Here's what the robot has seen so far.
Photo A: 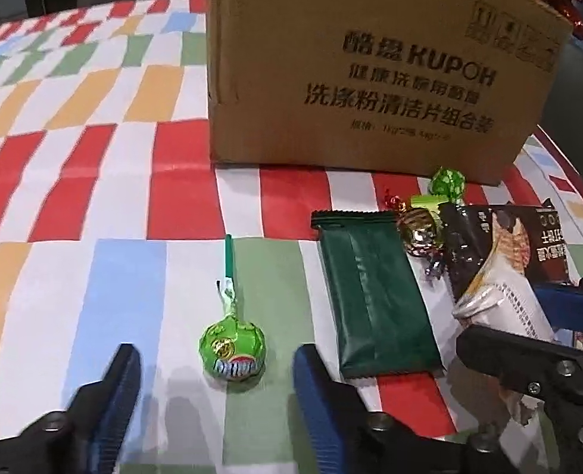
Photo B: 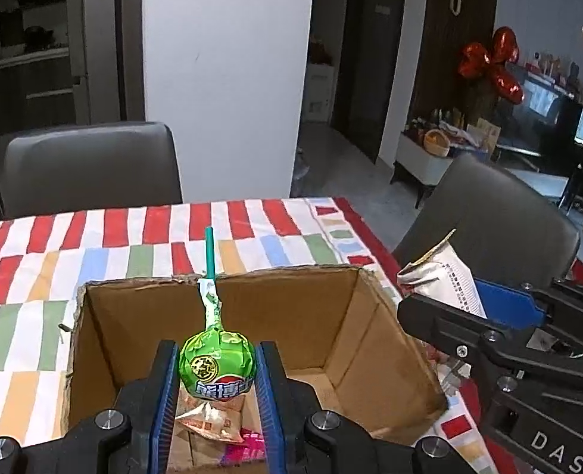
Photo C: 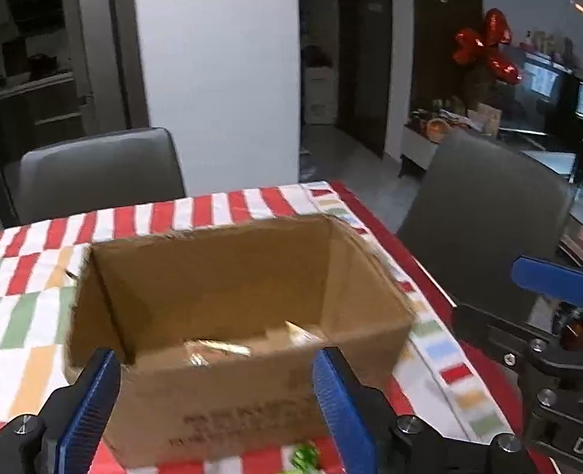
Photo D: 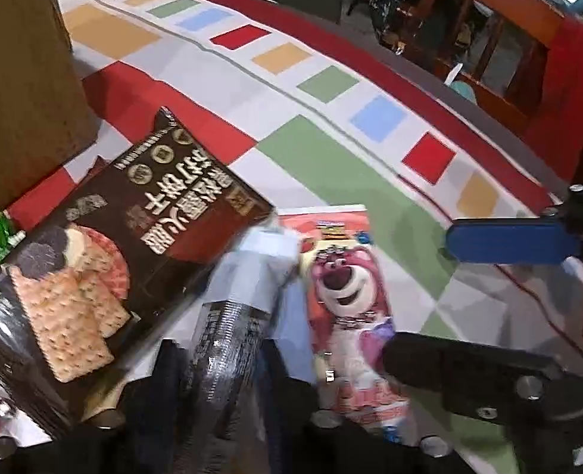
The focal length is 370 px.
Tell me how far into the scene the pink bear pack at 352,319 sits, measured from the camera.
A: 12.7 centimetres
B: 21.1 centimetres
A
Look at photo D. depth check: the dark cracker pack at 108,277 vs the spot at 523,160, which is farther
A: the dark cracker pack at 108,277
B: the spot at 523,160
B
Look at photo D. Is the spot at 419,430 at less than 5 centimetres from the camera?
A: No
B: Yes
A
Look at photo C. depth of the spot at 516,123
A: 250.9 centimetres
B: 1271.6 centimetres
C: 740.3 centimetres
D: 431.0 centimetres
A
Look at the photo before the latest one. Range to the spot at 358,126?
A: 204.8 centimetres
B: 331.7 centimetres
B
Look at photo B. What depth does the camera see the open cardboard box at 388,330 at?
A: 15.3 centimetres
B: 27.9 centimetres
B
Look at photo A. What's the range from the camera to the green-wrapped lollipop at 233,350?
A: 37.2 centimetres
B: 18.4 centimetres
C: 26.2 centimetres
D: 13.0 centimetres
D
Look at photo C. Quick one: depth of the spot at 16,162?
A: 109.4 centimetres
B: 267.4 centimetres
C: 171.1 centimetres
B
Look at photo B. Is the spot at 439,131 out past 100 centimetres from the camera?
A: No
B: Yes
B
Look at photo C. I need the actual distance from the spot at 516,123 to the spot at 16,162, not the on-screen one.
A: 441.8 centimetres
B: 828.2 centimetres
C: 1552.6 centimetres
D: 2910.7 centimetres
A
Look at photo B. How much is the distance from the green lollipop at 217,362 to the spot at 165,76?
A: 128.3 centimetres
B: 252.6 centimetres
A
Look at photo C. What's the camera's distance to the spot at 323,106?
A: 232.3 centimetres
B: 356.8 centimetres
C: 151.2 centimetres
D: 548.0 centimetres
B
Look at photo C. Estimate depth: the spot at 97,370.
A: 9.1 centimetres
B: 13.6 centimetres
A
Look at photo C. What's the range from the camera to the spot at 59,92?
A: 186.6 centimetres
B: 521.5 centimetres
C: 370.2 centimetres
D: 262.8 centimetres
D
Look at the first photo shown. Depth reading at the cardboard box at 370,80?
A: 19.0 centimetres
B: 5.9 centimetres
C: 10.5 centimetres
A
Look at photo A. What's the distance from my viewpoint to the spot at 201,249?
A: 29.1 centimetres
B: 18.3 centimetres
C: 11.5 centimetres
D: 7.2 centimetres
B
